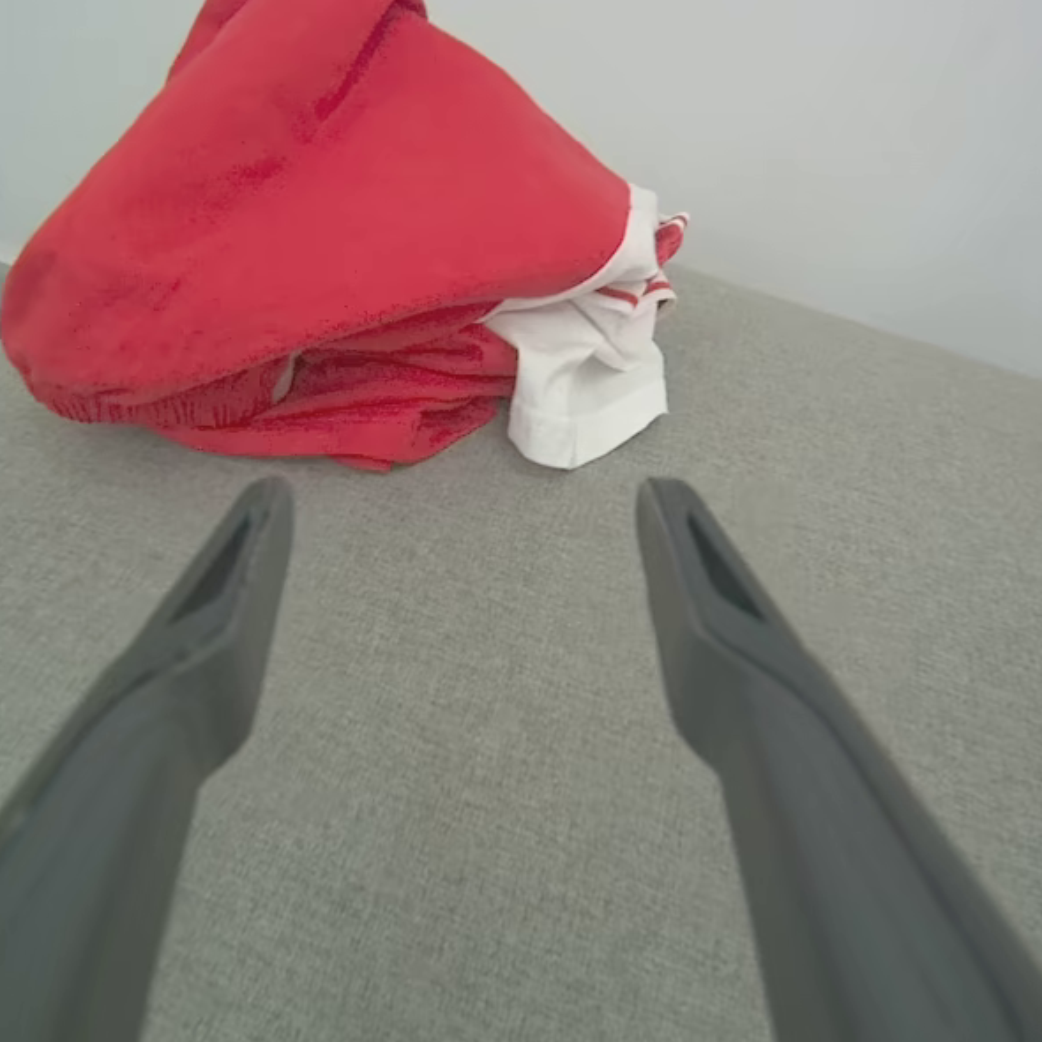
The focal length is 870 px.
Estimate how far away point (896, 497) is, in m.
0.308
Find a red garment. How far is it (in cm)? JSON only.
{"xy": [343, 193], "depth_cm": 27.0}
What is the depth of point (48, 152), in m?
0.751
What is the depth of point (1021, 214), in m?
0.534
